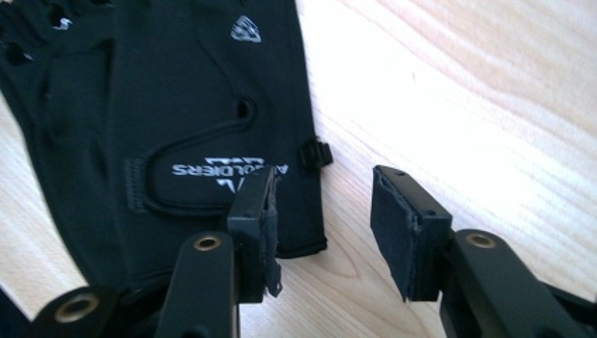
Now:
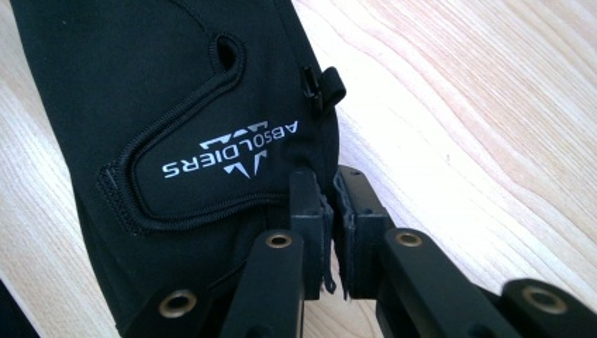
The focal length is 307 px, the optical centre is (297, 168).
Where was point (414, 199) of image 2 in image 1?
[384, 126]
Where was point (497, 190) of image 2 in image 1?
[476, 101]
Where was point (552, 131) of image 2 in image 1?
[532, 26]
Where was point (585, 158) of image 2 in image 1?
[575, 47]
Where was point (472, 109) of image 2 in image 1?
[435, 21]
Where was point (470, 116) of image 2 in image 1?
[434, 28]
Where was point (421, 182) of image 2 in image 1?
[389, 108]
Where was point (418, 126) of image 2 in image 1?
[378, 50]
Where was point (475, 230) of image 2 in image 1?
[456, 147]
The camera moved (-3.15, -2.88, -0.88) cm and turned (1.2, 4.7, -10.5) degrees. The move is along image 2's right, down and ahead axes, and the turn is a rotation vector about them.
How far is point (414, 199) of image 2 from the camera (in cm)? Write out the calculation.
Match in image 1: (384, 126)
Lens distortion: small
Without the rotation = (384, 126) rotated by (-1.2, -4.7, 10.5) degrees = (363, 147)
Shift in y = 147 − 199 = -52 px
Pixels from centre = 147 − 168 = -21 px
Depth = (focal length × move down − pixels from centre × move ahead) ÷ shift = (307 × (-2.88) − (-21) × (-0.88)) ÷ (-52) = (-884.16 − 18.48) ÷ (-52) = -902.64 ÷ (-52) = 17.4 cm
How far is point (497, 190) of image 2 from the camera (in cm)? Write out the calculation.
Match in image 1: (476, 101)
Lens distortion: small
Without the rotation = (476, 101) rotated by (-1.2, -4.7, 10.5) degrees = (451, 140)
Shift in y = 140 − 190 = -50 px
Pixels from centre = 140 − 168 = -28 px
Depth = (focal length × move down − pixels from centre × move ahead) ÷ shift = (307 × (-2.88) − (-28) × (-0.88)) ÷ (-50) = (-884.16 − 24.64) ÷ (-50) = -908.8 ÷ (-50) = 18.2 cm
